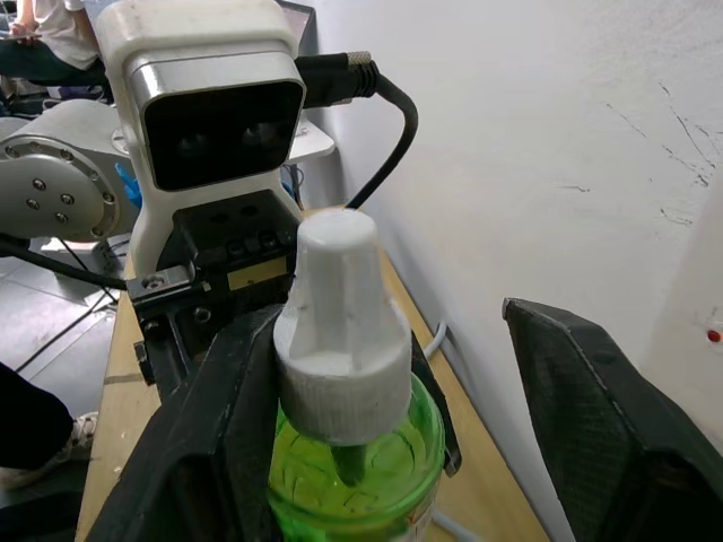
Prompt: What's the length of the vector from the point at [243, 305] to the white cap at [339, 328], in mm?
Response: 79 millimetres

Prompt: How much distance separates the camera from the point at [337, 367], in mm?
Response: 82 millimetres

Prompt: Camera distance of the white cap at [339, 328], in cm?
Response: 8.2 centimetres

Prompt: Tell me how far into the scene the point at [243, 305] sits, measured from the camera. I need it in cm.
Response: 15.1 centimetres

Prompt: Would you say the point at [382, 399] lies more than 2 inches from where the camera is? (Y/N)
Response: Y

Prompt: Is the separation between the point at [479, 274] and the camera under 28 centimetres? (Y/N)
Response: N

